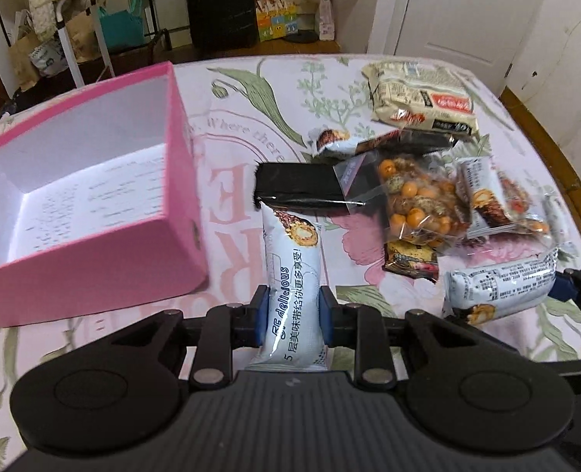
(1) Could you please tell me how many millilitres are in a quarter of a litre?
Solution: There are 250 millilitres in a quarter of a litre.
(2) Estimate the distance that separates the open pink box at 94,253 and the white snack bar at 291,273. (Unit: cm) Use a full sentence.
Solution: The vector from the open pink box at 94,253 to the white snack bar at 291,273 has a length of 12.1cm.
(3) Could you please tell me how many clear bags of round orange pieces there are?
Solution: There is one clear bag of round orange pieces.
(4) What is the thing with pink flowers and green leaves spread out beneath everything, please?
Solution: It is a tablecloth with a floral pattern.
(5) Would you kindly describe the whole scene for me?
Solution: A black gripper reaches over a table with a floral covering, with a white wrapped item between its fingers. An open pink box is on the left, and assorted packets lie on the right along with a flat black item near the middle. Part of another black device holding a white packet shows at the right edge.
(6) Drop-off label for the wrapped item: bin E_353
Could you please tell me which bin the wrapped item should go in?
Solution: Bin E_353.
